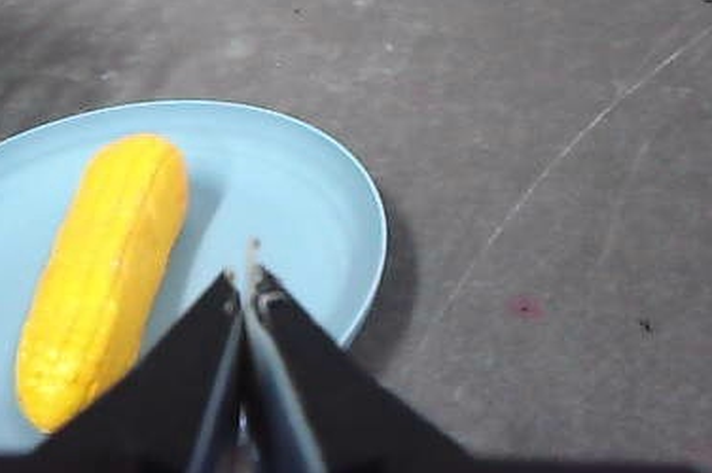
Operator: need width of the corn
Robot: around 3.8 cm
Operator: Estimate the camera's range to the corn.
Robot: around 26.4 cm
